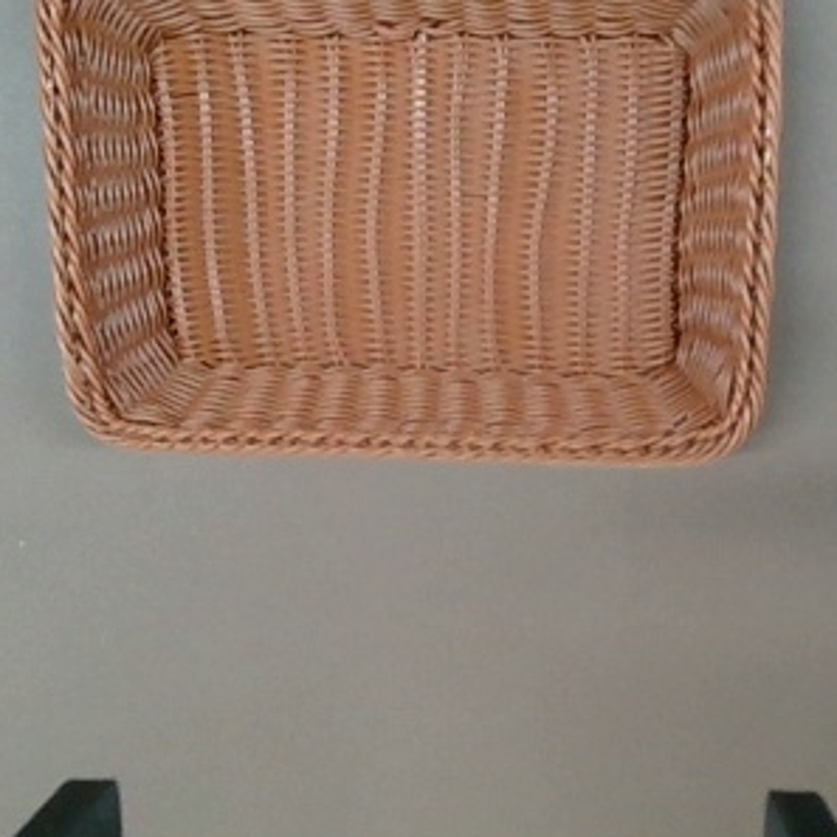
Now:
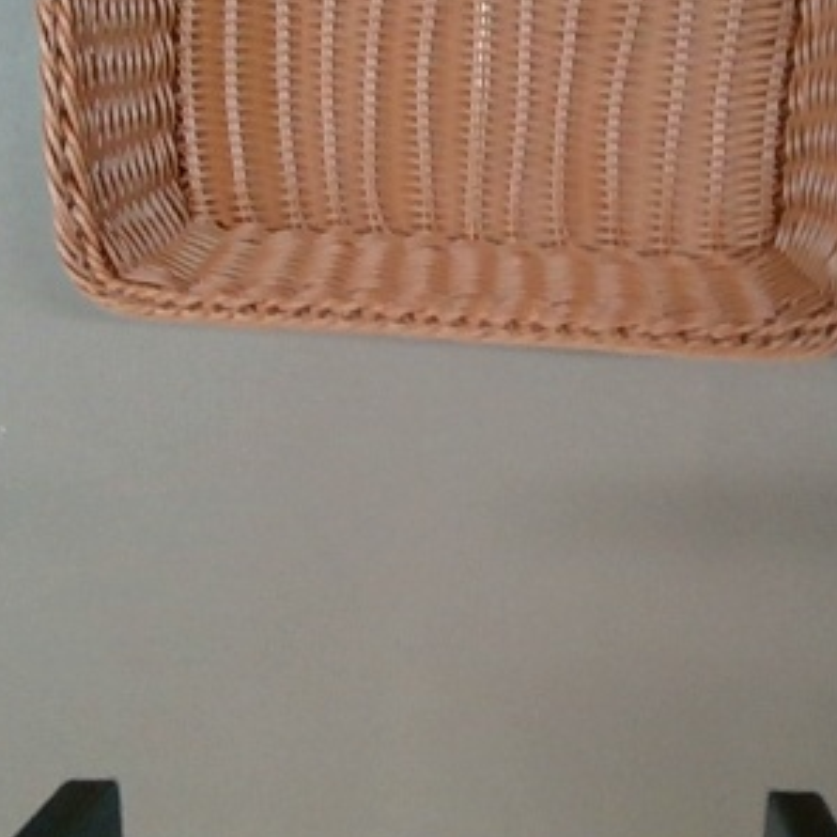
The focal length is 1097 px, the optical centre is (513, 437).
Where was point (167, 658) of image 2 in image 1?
[170, 739]
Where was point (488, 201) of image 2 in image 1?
[432, 337]
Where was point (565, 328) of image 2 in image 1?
[497, 446]
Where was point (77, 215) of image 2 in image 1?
[84, 367]
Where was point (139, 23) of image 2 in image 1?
[131, 203]
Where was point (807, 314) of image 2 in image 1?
[699, 426]
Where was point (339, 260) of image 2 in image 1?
[307, 393]
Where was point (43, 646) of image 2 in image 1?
[61, 733]
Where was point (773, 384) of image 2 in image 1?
[684, 480]
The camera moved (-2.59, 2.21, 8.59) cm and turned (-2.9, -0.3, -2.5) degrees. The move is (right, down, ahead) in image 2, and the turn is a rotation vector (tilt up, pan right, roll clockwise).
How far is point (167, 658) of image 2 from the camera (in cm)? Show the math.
In image 1: (170, 739)
Lens distortion: small
Corrected for the turn = (170, 739) rotated by (2.9, 0.3, 2.5) degrees = (169, 665)
Parallax in y = 665 - 658 = 7 px, too small to triangulate
Estimated depth: about 56.2 cm
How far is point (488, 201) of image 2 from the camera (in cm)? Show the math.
In image 1: (432, 337)
Lens distortion: small
Corrected for the turn = (432, 337) rotated by (2.9, 0.3, 2.5) degrees = (443, 277)
Parallax in y = 277 - 201 = 76 px
Pixels from centre = 277 - 437 = -160 px
Depth = (focal length * move down - pixels from centre * move ahead) / parallax = (1097 * 2.21 - (-160) * 8.59) / 76 = (2424.37 - (-1374.4)) / 76 = 3798.77 / 76 = 50.0 cm
